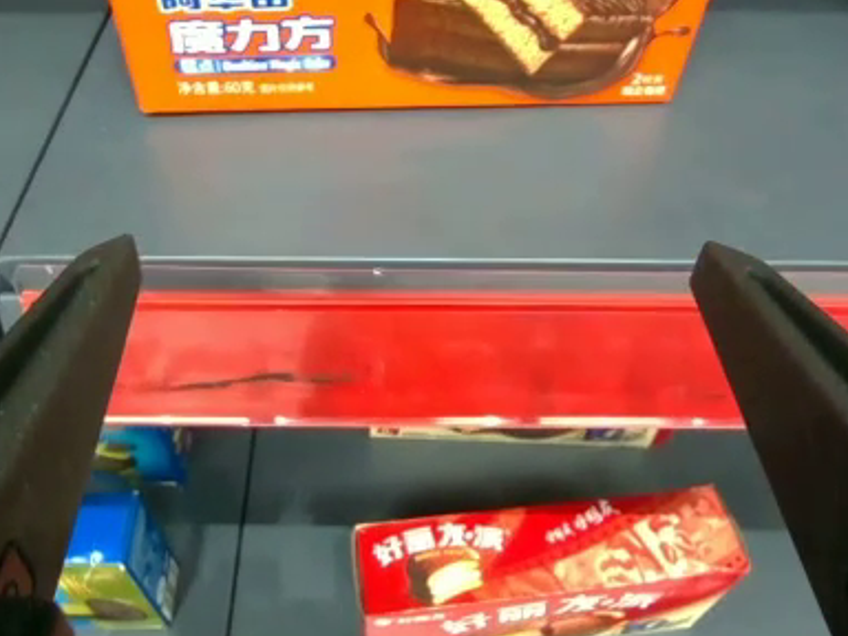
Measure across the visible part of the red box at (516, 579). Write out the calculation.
Physical size: about 23.8 cm
Opposite edges: (362, 597), (745, 553)
Size in the image = sqrt((745 - 362)^2 + (597 - 553)^2) = 386 px
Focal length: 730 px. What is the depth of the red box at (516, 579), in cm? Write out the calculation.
Depth = focal length * physical size / size in the image = 730 * 23.8 / 386 = 45.0 cm
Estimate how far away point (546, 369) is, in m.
0.201
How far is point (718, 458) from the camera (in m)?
0.587
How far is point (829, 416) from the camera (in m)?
0.087
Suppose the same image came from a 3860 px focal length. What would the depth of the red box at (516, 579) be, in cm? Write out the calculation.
Depth = focal length * physical size / size in the image = 3860 * 23.8 / 386 = 238.0 cm
